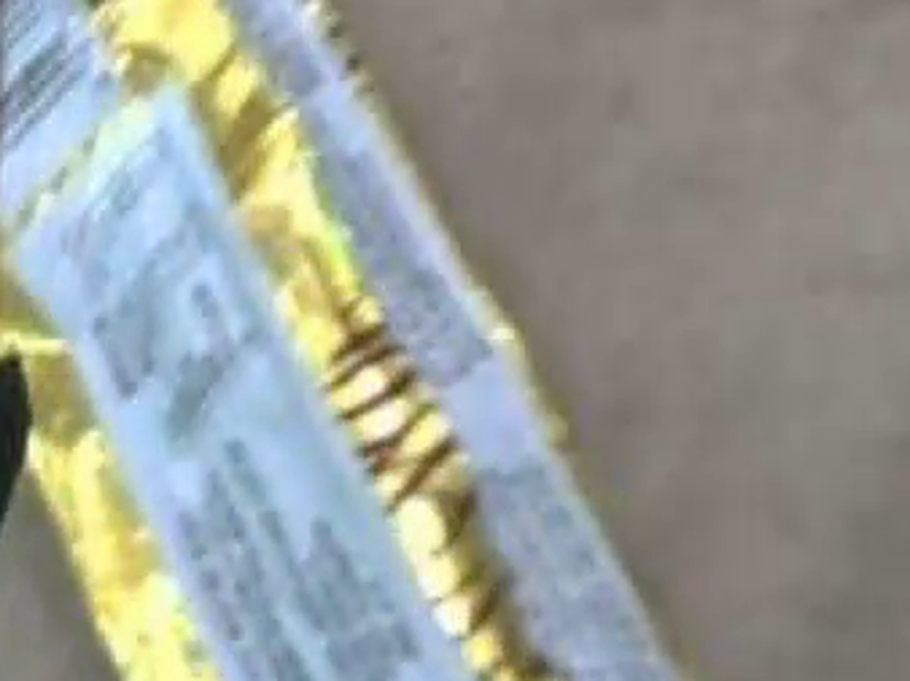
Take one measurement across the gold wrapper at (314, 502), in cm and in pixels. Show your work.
Physical size ≈ 7.4 cm
Edge pixels: (94, 626), (538, 377)
Apparent size = √((538 − 94)² + (626 − 377)²) = 509 px
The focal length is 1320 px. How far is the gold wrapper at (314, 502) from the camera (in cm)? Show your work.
Distance from the camera = focal length × physical size / apparent size = 1320 × 7.4 / 509 = 19.2 cm
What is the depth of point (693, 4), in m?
0.227
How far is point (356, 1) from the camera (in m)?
0.230
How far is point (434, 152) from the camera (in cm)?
22.4
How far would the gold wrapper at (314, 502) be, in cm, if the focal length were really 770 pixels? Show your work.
Distance from the camera = focal length × physical size / apparent size = 770 × 7.4 / 509 = 11.2 cm
